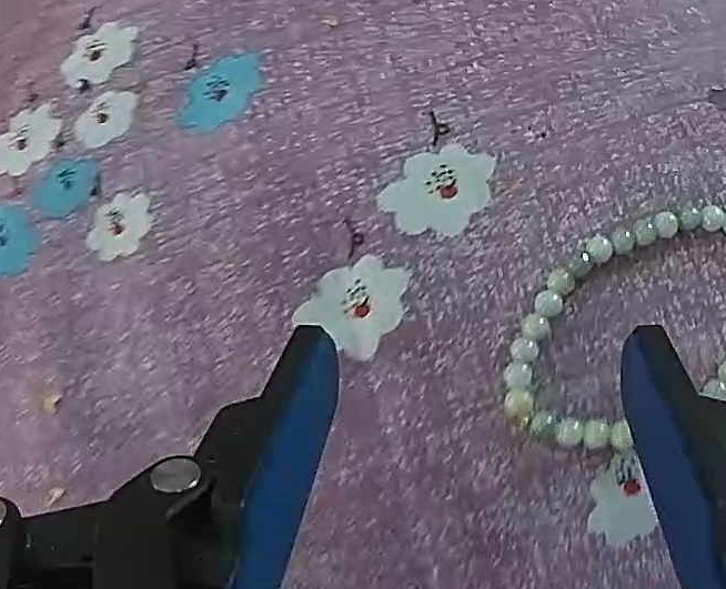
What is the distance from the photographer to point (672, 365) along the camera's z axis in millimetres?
102

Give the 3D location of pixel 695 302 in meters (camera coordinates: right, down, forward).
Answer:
(0.073, 0.004, 0.138)

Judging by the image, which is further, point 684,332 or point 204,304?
point 204,304

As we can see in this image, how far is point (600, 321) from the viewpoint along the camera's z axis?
0.467ft

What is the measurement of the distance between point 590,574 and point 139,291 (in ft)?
0.408

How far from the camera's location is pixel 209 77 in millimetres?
182

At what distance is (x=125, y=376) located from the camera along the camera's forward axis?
6.45 inches

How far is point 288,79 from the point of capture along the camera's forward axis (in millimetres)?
176

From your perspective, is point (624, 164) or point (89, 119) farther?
point (89, 119)

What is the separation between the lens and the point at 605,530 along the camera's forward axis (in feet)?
0.431

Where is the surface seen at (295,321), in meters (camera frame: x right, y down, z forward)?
(-0.016, 0.006, 0.158)

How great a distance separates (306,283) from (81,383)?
0.217 feet

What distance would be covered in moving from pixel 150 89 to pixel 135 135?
1.5 cm

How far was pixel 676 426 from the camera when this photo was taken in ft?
0.288

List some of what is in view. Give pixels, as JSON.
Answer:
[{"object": "pearl bracelet", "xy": [597, 250]}]

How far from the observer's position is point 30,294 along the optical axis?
6.94 inches

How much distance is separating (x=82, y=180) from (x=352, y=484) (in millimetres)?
112

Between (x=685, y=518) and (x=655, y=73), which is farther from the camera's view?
(x=655, y=73)
